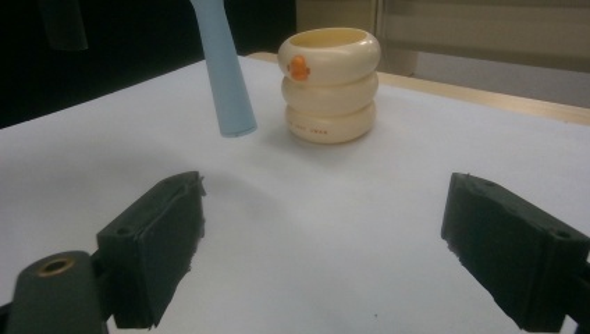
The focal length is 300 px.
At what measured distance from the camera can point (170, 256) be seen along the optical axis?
0.240 feet

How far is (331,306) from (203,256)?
99mm

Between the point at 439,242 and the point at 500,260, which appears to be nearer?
the point at 500,260

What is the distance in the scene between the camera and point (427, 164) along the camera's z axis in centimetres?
28.2

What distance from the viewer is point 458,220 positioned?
0.287 feet

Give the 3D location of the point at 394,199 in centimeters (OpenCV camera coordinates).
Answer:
(8.3, 2.7, 24.9)

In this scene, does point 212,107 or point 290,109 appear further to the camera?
point 212,107

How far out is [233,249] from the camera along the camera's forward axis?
0.224m

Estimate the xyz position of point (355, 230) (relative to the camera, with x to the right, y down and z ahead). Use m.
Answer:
(0.046, 0.048, 0.228)

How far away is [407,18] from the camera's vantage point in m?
1.579

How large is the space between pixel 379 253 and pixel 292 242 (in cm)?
6.2

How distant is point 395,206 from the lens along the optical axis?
243 millimetres

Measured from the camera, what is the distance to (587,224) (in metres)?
0.212

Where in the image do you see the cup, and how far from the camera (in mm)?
[331, 84], 282 mm

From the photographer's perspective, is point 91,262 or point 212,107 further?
point 212,107

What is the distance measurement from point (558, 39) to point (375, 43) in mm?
1453

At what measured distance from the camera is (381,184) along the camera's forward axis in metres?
0.267

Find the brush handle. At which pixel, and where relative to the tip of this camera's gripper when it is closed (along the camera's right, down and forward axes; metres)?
[224,68], offset (-0.061, -0.080, 0.115)

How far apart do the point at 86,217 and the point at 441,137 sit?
354 millimetres
